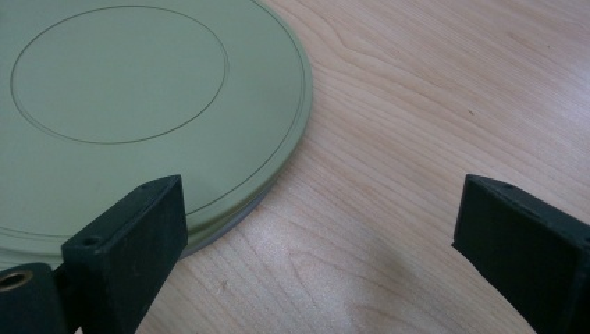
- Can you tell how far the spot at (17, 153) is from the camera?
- ~10.6 cm
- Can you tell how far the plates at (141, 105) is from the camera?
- ~10.5 cm
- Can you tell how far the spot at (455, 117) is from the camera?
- ~16.2 cm
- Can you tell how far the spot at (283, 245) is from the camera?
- ~11.5 cm
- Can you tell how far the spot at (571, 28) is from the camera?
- ~22.9 cm
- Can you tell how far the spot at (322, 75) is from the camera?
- ~16.4 cm
